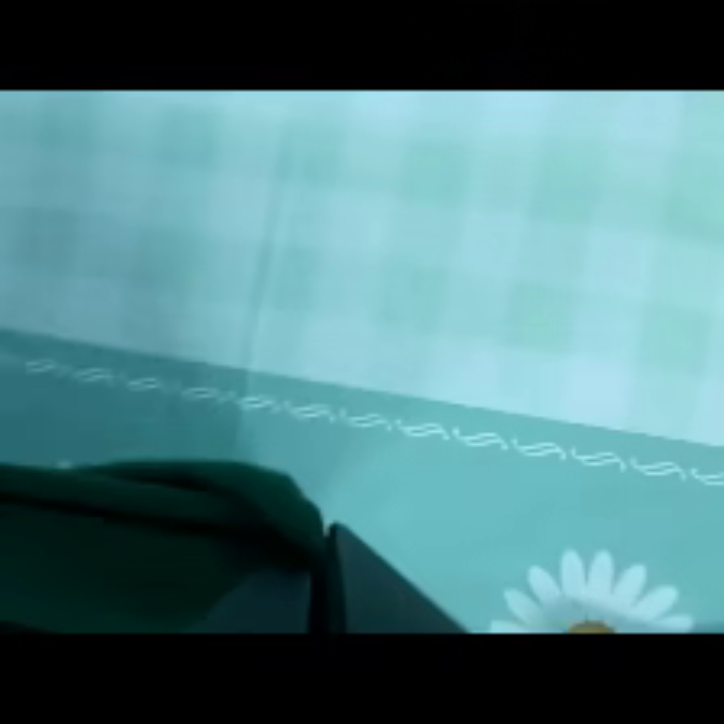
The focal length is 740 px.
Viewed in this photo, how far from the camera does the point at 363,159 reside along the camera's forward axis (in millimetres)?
481

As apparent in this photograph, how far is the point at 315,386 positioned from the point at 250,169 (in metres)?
0.15

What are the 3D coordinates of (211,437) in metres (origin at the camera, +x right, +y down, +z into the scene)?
(-0.066, 0.023, 0.479)

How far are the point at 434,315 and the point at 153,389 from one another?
0.19m

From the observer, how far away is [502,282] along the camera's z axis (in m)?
0.47

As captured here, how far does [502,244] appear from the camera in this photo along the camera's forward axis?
0.47 metres

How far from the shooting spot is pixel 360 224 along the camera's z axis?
18.89 inches

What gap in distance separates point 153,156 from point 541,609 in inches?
15.10

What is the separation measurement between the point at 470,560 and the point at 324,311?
0.18 metres

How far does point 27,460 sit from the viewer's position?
0.48 metres

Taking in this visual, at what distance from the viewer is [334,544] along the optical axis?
181mm

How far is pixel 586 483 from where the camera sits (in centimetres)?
46.1

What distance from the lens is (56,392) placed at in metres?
0.49

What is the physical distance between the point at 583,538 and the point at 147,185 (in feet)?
1.18

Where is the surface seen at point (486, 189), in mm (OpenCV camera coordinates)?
(110, -136, 473)

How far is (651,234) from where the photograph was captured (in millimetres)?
463

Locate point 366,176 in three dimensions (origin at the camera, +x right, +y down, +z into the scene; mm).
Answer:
(34, -147, 480)

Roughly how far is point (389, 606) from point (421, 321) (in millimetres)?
349
